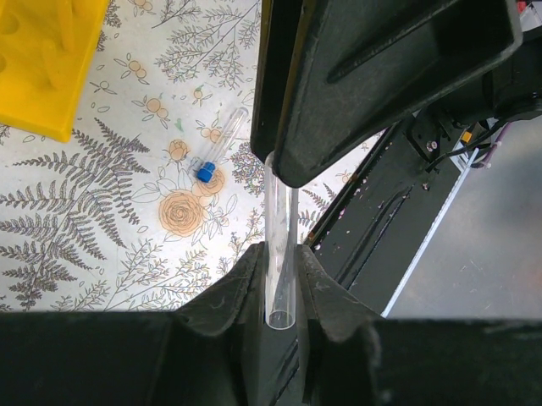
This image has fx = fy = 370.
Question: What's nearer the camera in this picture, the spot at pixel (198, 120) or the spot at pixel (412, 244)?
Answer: The spot at pixel (198, 120)

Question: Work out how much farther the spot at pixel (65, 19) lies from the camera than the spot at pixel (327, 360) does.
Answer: 23.7 cm

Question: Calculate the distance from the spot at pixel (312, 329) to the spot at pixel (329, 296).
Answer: 2.6 cm

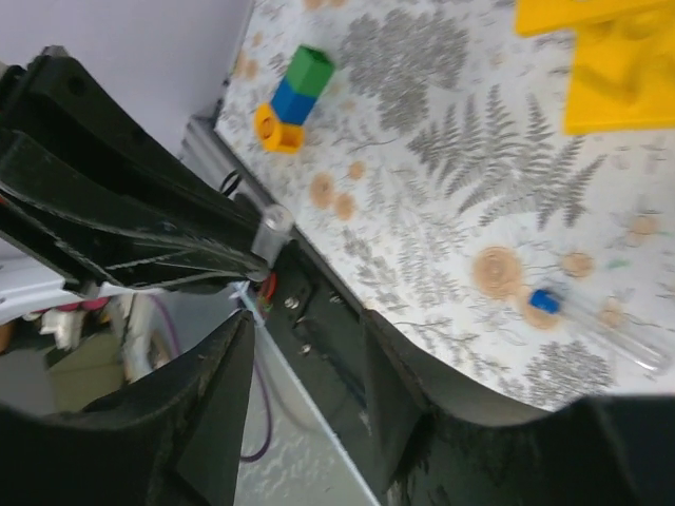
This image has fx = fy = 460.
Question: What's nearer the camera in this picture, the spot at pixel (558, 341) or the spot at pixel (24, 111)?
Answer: The spot at pixel (24, 111)

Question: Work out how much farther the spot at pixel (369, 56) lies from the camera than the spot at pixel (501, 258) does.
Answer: 9.2 cm

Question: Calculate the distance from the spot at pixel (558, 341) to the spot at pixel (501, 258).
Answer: 6.9 cm

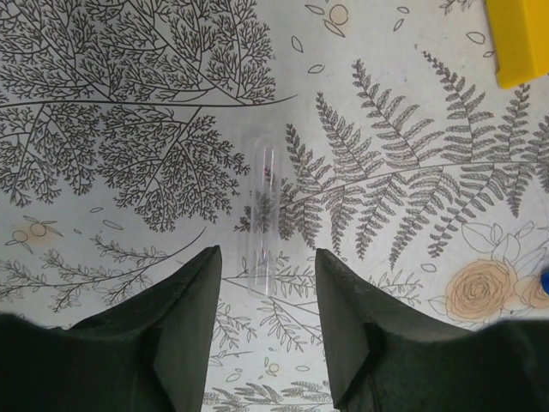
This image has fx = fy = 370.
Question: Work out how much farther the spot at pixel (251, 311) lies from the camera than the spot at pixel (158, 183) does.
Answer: 2.9 cm

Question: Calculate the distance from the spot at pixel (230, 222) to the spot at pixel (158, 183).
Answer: 3.6 cm

